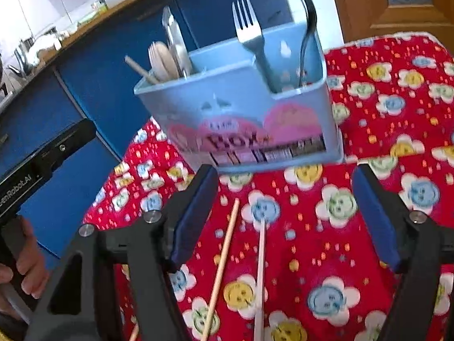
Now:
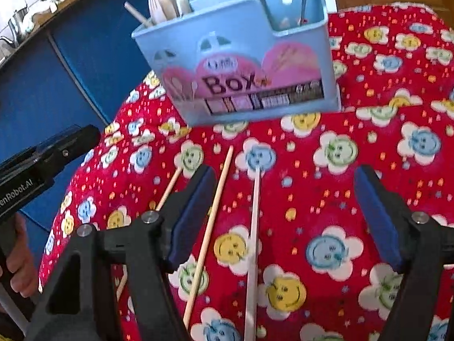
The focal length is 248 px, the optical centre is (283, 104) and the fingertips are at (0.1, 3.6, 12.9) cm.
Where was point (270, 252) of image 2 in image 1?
[275, 300]
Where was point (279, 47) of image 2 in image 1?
[278, 108]
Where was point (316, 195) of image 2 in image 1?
[317, 248]
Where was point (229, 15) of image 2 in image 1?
[227, 80]
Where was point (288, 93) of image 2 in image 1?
[290, 148]
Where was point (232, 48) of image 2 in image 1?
[232, 110]
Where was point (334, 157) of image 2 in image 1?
[336, 210]
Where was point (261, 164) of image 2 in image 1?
[266, 217]
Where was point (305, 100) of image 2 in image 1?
[307, 153]
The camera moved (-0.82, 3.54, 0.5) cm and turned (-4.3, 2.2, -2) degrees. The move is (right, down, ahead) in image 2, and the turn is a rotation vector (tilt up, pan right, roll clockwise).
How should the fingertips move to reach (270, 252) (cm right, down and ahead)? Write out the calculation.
In image 1: (275, 300)
Lens distortion: too large to triangulate
Depth ~ 15.9 cm
Right of the camera ~ -1.0 cm
Down from the camera ~ 10.9 cm
Offset = (right, down, depth) - fingertips = (-1.0, 10.9, 15.9) - (0.1, 3.6, 12.9) = (-1.1, 7.3, 3.0) cm
Would closing now pinch that exact spot? no
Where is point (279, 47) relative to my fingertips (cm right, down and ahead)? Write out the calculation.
In image 1: (278, 108)
Lens distortion: small
Without the rotation = (278, 108) rotated by (4.3, -2.2, 2) degrees = (269, 89)
Shift in y = 89 - 47 = 42 px
Pixels from centre = 89 - 104 = -15 px
Depth = (focal length * move down - pixels from centre * move ahead) / shift = (248 * 3.54 - (-15) * 0.5) / 42 = (877.92 - (-7.5)) / 42 = 885.42 / 42 = 21.1 cm
Right of the camera ~ -0.4 cm
Down from the camera ~ -5.0 cm
Offset = (right, down, depth) - fingertips = (-0.4, -5.0, 21.1) - (0.1, 3.6, 12.9) = (-0.5, -8.6, 8.2) cm
Would closing now pinch that exact spot? no
